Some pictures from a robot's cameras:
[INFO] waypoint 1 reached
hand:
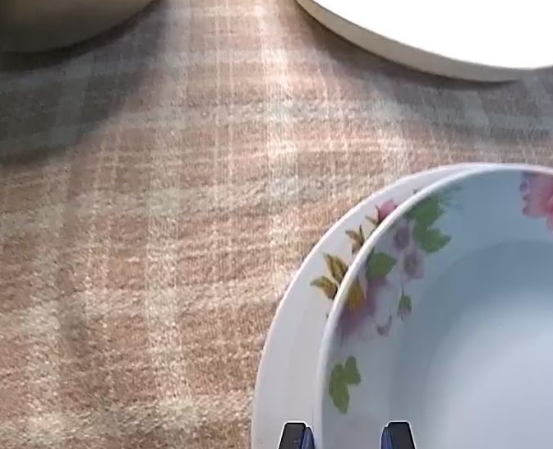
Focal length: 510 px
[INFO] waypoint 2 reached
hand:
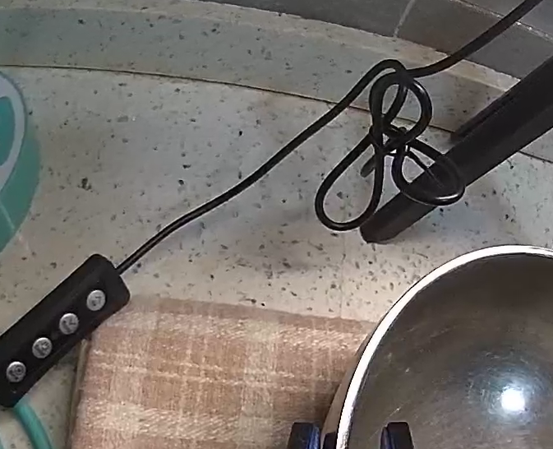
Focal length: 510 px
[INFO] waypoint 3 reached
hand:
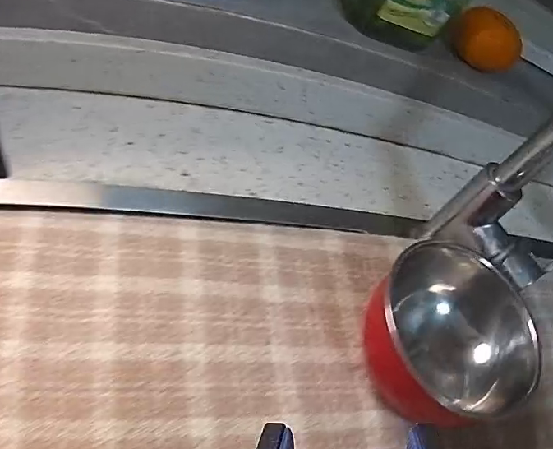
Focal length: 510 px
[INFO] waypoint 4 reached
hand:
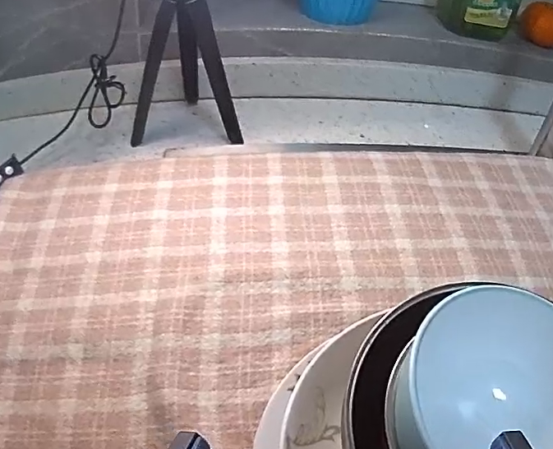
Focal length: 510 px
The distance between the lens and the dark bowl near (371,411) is 0.185 m.
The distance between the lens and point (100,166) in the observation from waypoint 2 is 0.245 m.
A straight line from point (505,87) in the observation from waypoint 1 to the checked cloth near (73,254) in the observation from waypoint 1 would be 0.225 m long.
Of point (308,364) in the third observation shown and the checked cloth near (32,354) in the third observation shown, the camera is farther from point (308,364) in the third observation shown.
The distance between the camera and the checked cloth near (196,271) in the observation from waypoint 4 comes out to 0.359 m.
